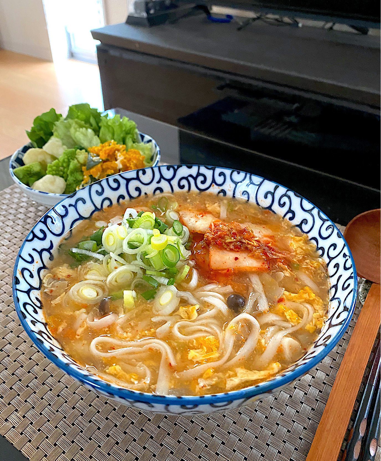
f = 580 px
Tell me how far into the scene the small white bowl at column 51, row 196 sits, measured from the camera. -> 457 millimetres.
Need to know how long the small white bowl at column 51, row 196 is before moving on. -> 119 millimetres.
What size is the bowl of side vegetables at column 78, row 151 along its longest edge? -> 128 millimetres.
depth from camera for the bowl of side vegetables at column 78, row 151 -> 500 millimetres.
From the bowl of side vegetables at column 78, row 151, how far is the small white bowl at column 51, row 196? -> 61 millimetres.
